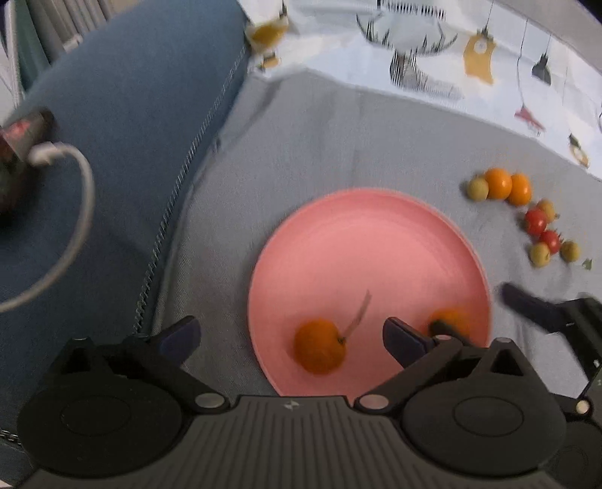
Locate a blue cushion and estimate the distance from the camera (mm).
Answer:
[124, 123], 152 mm

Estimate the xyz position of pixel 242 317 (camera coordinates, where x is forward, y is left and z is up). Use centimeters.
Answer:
(20.4, 3.9, -4.9)

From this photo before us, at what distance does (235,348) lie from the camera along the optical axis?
0.20 meters

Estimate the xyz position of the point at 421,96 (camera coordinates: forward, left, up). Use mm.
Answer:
(329, -185, 226)

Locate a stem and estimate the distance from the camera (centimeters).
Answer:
[356, 321], 20.8 centimeters

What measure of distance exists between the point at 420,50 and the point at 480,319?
433mm

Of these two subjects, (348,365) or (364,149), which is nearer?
(348,365)

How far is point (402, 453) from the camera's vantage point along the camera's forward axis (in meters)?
0.04

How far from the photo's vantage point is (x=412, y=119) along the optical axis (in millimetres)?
308

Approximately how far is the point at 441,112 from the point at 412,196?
0.567 feet

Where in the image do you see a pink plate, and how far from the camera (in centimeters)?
[361,240], 23.3 centimeters

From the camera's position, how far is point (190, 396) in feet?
0.20

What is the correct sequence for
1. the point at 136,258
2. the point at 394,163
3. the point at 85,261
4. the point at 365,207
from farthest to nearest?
the point at 394,163 → the point at 365,207 → the point at 136,258 → the point at 85,261

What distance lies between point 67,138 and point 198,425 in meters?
0.17

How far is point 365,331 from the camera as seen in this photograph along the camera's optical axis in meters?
0.20

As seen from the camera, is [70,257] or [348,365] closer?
[70,257]

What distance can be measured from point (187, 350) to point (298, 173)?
19.7cm

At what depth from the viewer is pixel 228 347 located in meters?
0.20

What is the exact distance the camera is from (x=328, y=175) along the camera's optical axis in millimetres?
267

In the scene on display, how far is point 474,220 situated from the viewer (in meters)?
0.25
